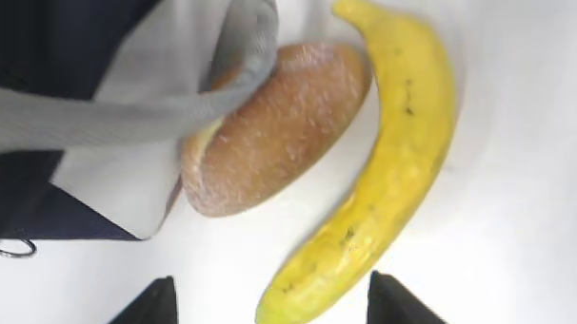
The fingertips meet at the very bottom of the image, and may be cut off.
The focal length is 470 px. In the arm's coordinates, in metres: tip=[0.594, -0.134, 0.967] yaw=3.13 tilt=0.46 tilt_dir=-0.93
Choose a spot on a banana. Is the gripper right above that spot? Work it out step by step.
Banana: pixel (326, 277)
Spot straight below the gripper: (335, 243)
Gap right in the picture ≈ -0.005 m
Gap up in the picture ≈ -0.018 m
Picture right, in the arm's axes = (cos(yaw), sin(yaw)) = (cos(3.13), sin(3.13)) = (-1.000, 0.012)
Picture up, in the arm's axes = (-sin(yaw), cos(yaw)) = (-0.012, -1.000)
Move = gap right × picture right + gap up × picture up = -0.005 × (-1.000, 0.012) + (-0.018) × (-0.012, -1.000) = (0.005, 0.018) m
New position = tip + move = (0.594, -0.134) + (0.005, 0.018) = (0.599, -0.116) m
Length of the move = √(0.005² + 0.018²) = 0.019 m
Lined up (within 0.02 m)? 0.019 < 0.02, so yes
